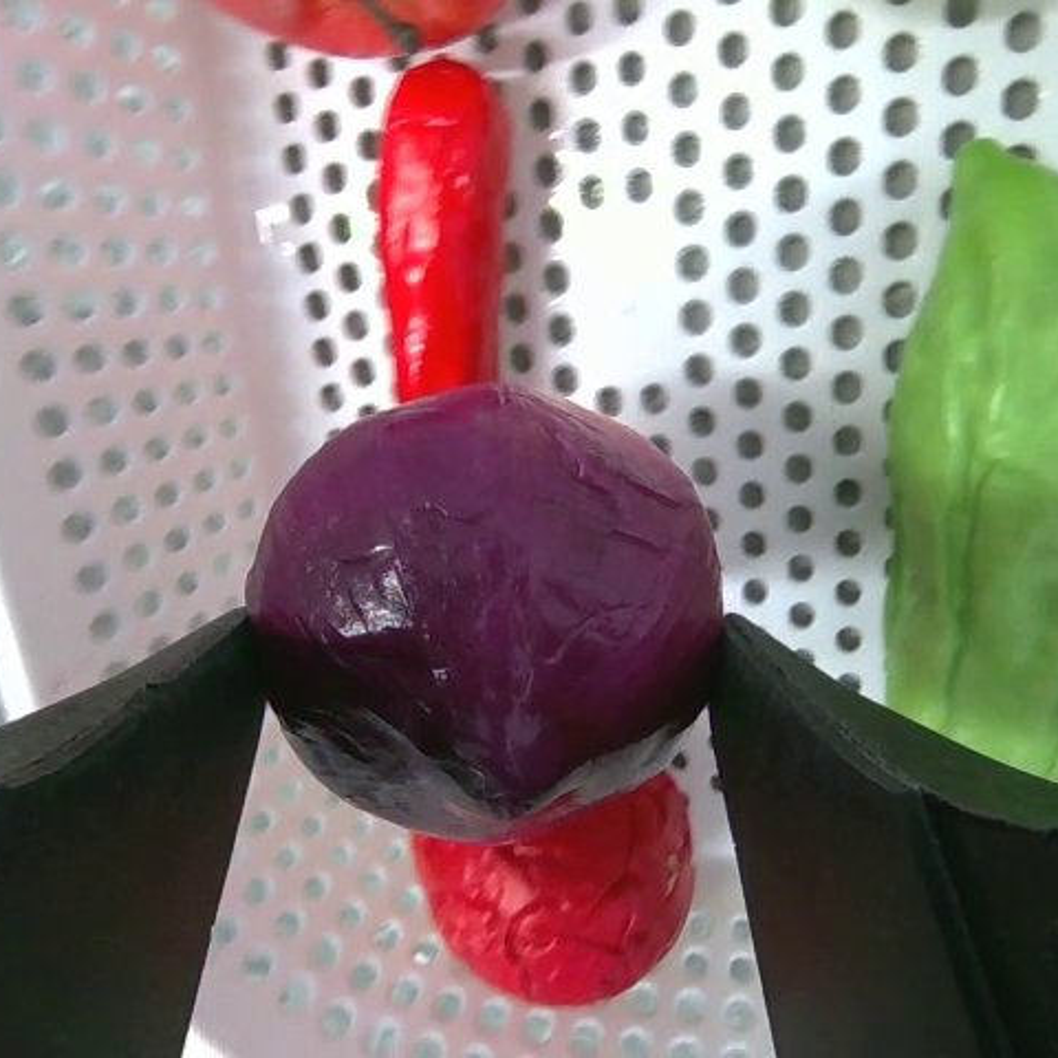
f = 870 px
Q1. Distance from camera: which is greater, the purple vegetable @ x=486, y=600 or the red chili @ x=446, y=137?
A1. the red chili

Q2. Distance from camera: which is greater, the green leafy vegetable @ x=1039, y=397 or the crinkled red fruit @ x=565, y=915?
A2. the crinkled red fruit

Q3. How far is it from the green leafy vegetable @ x=1039, y=397 over to the crinkled red fruit @ x=565, y=915? (Unit: mm)
A3. roughly 131 mm

Q4. From this photo, how wide is the purple vegetable @ x=486, y=600? (Unit: mm)
A4. roughly 68 mm

